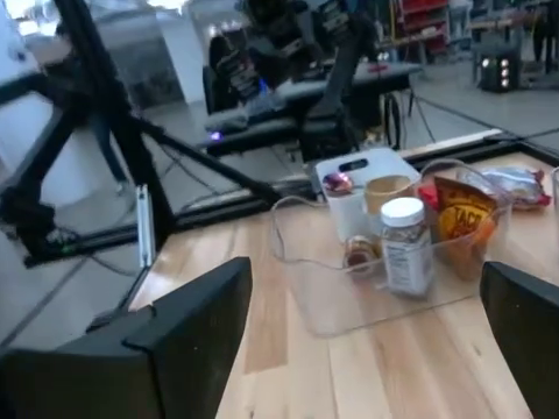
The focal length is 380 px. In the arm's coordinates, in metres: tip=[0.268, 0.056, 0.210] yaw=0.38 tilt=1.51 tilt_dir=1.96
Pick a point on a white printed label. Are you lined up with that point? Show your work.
White printed label: pixel (409, 256)
Spot straight below the gripper: below the picture
Offset right in the picture ≈ 0.036 m
Offset up in the picture ≈ 0.236 m
Picture right, in the arm's axes = (cos(yaw), sin(yaw)) = (cos(0.38), sin(0.38)) = (0.929, 0.371)
Picture up, in the arm's axes = (-sin(yaw), cos(yaw)) = (-0.371, 0.929)
Move = offset right · picture right + offset up · picture up = 0.036 · (0.929, 0.371) + 0.236 · (-0.371, 0.929) = (-0.054, 0.233) m
Goal = tip + move = (0.268, 0.056) + (-0.054, 0.233) = (0.214, 0.289) m
Distance to move = √((-0.054)² + 0.233²) = 0.239 m
Lined up (within 0.02 m)? 0.239 ≥ 0.02, so no
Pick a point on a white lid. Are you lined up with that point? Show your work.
White lid: pixel (401, 211)
Spot straight below the gripper: below the picture
Offset right in the picture ≈ 0.038 m
Offset up in the picture ≈ 0.271 m
Picture right, in the arm's axes = (cos(yaw), sin(yaw)) = (cos(0.38), sin(0.38)) = (0.929, 0.371)
Picture up, in the arm's axes = (-sin(yaw), cos(yaw)) = (-0.371, 0.929)
Move = offset right · picture right + offset up · picture up = 0.038 · (0.929, 0.371) + 0.271 · (-0.371, 0.929) = (-0.065, 0.266) m
Goal = tip + move = (0.268, 0.056) + (-0.065, 0.266) = (0.203, 0.322) m
Distance to move = √((-0.065)² + 0.266²) = 0.274 m
Lined up (within 0.02 m)? 0.274 ≥ 0.02, so no
